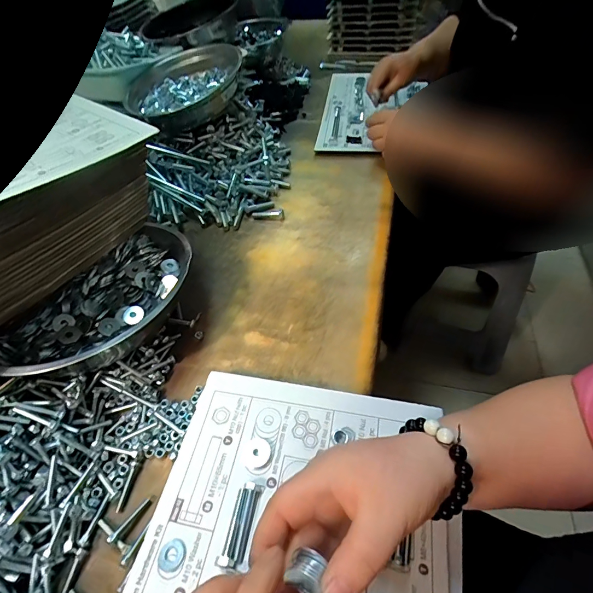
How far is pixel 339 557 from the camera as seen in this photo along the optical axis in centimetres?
17.9

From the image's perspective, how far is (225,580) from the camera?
0.17 m

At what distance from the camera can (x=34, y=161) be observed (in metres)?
0.37

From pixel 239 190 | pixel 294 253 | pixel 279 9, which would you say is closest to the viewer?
pixel 294 253

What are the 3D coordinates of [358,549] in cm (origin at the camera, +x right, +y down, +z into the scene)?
(3.0, 12.1, 17.9)

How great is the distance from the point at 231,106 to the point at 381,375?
863mm

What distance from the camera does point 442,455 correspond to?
219 millimetres

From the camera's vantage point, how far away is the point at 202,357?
44.0 centimetres

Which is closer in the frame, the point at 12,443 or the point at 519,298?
the point at 12,443

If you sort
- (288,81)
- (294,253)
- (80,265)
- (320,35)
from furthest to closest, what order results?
(320,35), (288,81), (294,253), (80,265)

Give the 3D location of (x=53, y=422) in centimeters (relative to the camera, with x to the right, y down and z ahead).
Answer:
(-23.2, 12.0, 35.6)

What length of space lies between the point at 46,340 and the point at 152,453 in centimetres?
18.7

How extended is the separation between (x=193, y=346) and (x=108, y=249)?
0.570 ft

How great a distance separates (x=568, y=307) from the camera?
4.542 ft

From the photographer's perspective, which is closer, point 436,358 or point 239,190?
point 239,190

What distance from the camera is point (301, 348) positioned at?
43.7cm

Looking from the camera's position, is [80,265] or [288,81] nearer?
[80,265]

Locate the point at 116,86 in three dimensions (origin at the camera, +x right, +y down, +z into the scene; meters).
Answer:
(-0.334, -0.390, 0.692)

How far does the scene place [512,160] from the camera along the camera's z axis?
637 millimetres

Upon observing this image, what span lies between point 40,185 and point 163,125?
1.186ft

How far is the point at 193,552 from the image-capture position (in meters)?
0.30

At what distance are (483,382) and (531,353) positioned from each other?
7.67 inches

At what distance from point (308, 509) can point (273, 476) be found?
0.14 meters
